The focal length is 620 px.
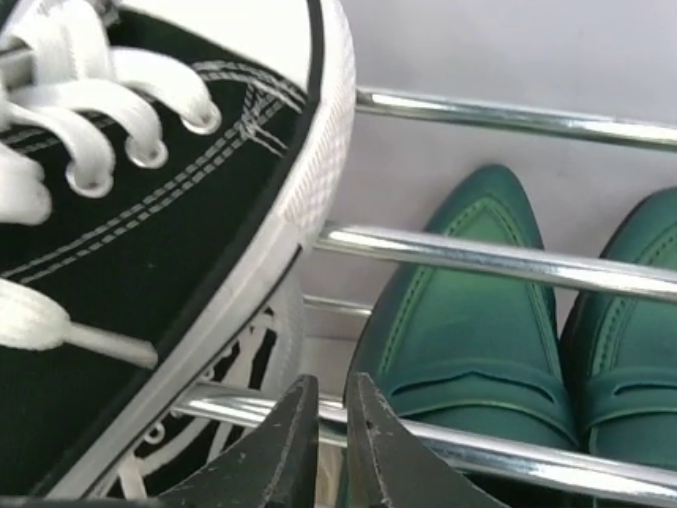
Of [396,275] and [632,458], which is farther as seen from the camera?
[396,275]

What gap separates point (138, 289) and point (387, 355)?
0.568 ft

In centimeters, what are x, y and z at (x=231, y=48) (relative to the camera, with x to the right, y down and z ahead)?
(-2.7, -5.1, 15.9)

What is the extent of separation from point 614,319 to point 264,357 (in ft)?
0.55

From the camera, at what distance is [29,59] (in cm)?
13.2

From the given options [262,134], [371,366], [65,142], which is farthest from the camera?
[371,366]

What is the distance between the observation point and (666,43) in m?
0.26

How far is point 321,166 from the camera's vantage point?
0.497 ft

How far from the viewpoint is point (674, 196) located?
1.057ft

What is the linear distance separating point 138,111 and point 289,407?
7.0cm

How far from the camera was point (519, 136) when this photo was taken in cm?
32.4

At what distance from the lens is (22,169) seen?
10.6 centimetres

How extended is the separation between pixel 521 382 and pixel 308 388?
150 mm

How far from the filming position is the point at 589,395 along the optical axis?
0.26 metres

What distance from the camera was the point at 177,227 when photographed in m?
0.13

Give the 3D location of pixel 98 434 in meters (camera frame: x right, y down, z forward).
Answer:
(-0.044, 0.033, 0.111)

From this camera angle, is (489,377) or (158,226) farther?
(489,377)

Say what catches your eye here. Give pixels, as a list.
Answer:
- chrome bar (584,131)
